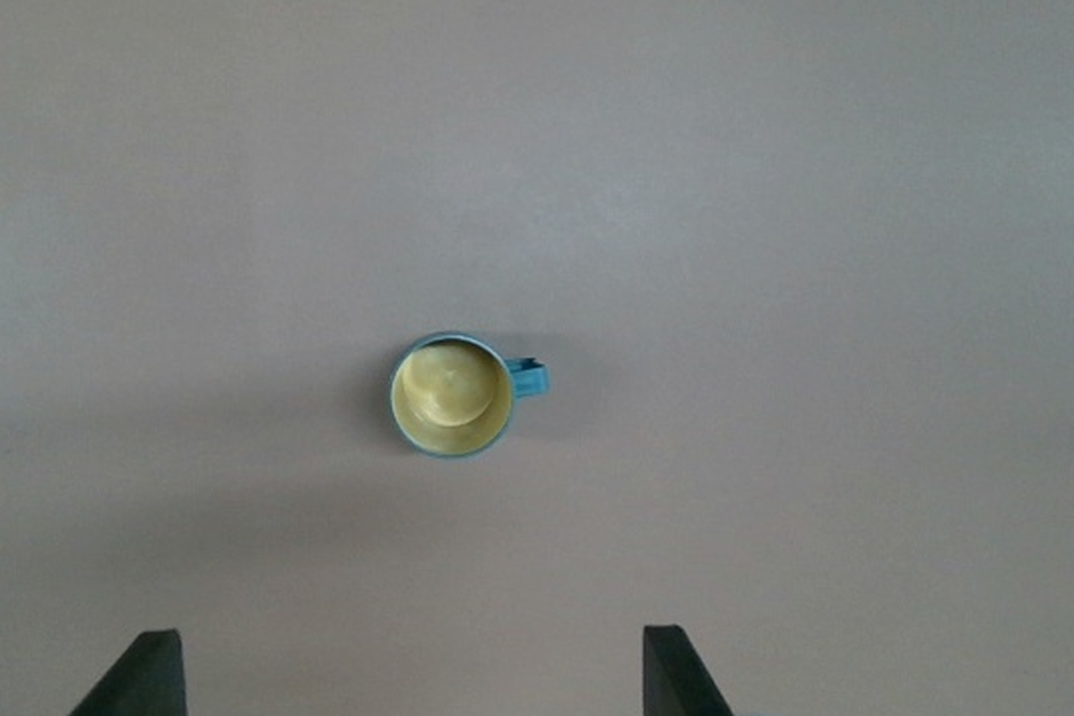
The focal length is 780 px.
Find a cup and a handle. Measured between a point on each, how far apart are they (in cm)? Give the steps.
Cup: pixel (453, 391), depth ~ 59.8 cm
Handle: pixel (529, 377), depth ~ 55.3 cm
Offset in the image plane ~ 5.6 cm
Depth offset = 59.8 - 55.3 = 4.5 cm
Straight-line distance = sqrt(offset in the image plane**2 + depth offset**2) = sqrt(5.6**2 + 4.5**2) = 7.2 cm
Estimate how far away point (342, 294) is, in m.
0.594
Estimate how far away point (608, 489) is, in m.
0.613
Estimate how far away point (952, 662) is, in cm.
63.4
